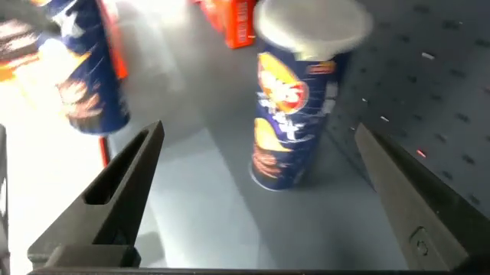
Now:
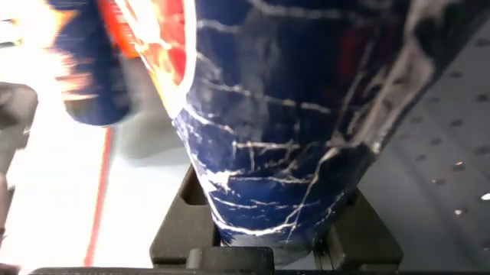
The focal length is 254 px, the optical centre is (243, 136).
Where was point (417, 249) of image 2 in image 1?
[338, 183]
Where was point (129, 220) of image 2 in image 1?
hidden
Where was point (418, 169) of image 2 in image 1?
[331, 133]
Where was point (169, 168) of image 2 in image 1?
[161, 163]
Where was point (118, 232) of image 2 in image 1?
hidden
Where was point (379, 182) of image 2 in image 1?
hidden
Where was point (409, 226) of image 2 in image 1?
[332, 170]
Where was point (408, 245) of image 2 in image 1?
[332, 182]
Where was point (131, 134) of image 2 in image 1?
[122, 142]
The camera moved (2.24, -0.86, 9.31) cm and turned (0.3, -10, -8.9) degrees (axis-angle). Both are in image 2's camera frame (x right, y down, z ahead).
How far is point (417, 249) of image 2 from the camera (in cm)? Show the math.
In image 1: (338, 183)
Lens distortion: small
Corrected for the turn = (338, 183) rotated by (-0.3, 10, 8.9) degrees = (383, 207)
Parallax in y = 207 - 249 = -42 px
Pixels from centre = 207 - 136 = 71 px
Depth = (focal length * move down - pixels from centre * move ahead) / parallax = (254 * (-0.86) - 71 * 9.31) / (-42) = (-218.44 - 661.01) / (-42) = -879.45 / (-42) = 20.9 cm
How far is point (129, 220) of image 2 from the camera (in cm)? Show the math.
In image 1: hidden, so can't triangulate
Estimated depth ~ 23.3 cm
